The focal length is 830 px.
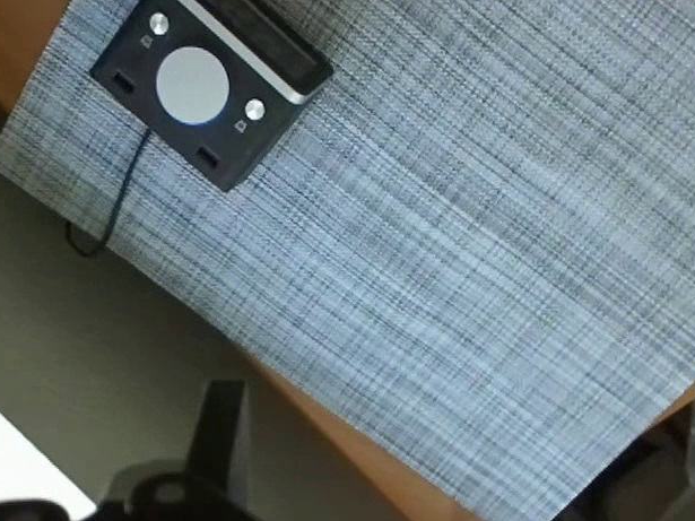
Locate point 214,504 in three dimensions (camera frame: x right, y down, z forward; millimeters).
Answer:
(-18, 33, 110)

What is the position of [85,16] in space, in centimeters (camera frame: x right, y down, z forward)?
(-15.9, -14.8, 50.5)

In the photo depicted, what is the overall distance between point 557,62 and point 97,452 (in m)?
0.361

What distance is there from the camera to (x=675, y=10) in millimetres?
469

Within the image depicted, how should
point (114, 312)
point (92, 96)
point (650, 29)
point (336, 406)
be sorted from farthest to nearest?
point (114, 312)
point (336, 406)
point (92, 96)
point (650, 29)

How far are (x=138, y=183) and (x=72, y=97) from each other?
0.066 meters

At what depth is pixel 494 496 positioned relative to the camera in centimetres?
55.7

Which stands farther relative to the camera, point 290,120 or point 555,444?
point 555,444

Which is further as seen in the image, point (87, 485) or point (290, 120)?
point (87, 485)

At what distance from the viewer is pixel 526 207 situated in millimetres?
507

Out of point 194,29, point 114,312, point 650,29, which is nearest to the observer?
point 194,29

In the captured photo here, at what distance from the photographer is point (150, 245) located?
0.541m

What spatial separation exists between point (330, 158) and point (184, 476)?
0.409 m

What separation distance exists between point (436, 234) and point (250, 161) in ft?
0.432

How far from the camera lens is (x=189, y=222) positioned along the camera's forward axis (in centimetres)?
53.4

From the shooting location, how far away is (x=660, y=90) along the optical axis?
48.1cm

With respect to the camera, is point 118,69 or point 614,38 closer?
point 118,69

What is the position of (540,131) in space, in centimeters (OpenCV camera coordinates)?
(11.3, -7.5, 49.5)

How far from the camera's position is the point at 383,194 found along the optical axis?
0.516 meters

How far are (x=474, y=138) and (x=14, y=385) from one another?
31.3 centimetres

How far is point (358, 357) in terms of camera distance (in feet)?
1.785

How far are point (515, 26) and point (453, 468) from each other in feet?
0.931

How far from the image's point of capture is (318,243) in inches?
20.78
